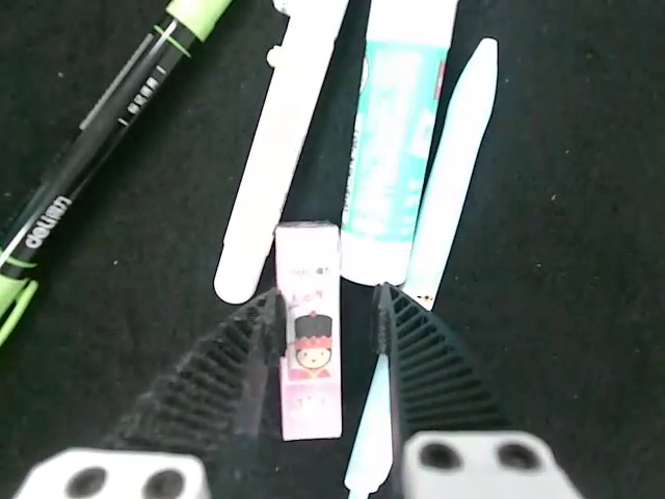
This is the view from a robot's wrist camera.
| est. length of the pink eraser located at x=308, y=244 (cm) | 6 |
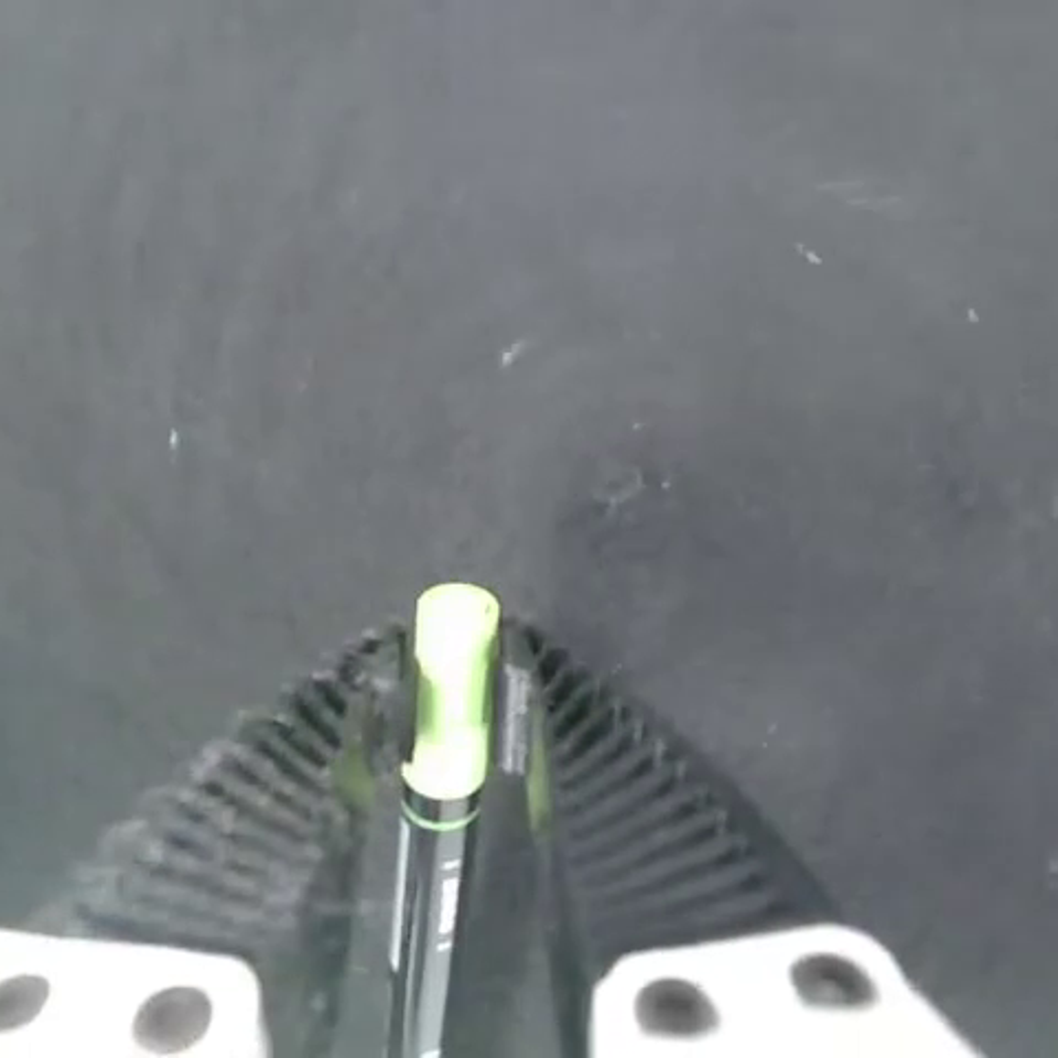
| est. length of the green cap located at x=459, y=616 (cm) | 3 |
